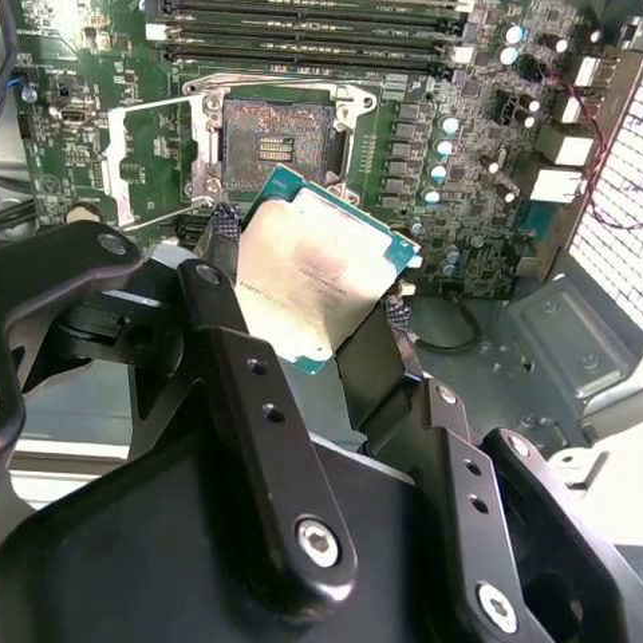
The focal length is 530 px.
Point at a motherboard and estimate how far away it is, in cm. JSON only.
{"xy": [421, 107], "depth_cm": 28.2}
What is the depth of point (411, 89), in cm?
27.7
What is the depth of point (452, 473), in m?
0.088
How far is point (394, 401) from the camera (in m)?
0.124
